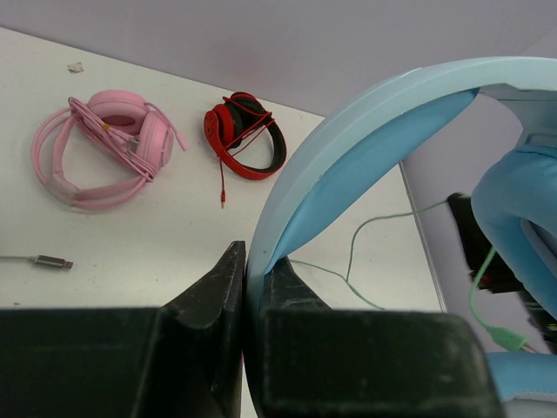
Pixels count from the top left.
Side to side, the width of the padded ear cup at pixel [123, 109] is about 0.060 m.
The padded ear cup at pixel [123, 109] appears at a camera distance of 0.545 m.
Measured from the camera, the pink headset is 0.564 m away.
